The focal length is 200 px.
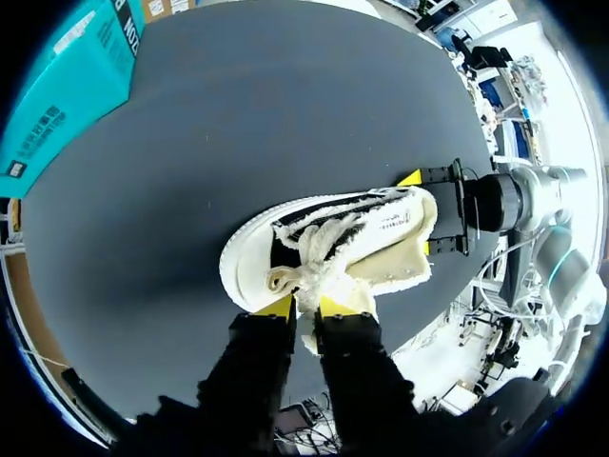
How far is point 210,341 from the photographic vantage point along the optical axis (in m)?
0.186

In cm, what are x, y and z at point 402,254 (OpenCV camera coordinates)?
(10.9, 3.5, 20.7)

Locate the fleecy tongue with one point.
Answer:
[344, 298]

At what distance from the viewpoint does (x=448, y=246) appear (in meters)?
0.226

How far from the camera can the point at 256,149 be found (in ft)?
0.660

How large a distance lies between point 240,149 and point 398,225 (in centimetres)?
20.2

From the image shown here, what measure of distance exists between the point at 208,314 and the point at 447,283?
16.10 inches

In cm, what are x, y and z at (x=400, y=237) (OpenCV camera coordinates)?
(11.6, 1.7, 23.0)

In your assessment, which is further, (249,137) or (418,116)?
(418,116)

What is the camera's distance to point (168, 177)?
0.564 feet

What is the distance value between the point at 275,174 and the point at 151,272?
0.578 ft

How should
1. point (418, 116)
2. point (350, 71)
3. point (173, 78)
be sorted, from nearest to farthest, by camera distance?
point (173, 78)
point (350, 71)
point (418, 116)

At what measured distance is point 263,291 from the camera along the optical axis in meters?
0.172

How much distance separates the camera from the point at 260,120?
0.201 m

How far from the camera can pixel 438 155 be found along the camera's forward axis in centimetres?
29.7

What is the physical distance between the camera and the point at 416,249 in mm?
203

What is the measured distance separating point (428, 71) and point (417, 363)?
2281 millimetres

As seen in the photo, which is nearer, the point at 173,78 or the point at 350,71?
the point at 173,78
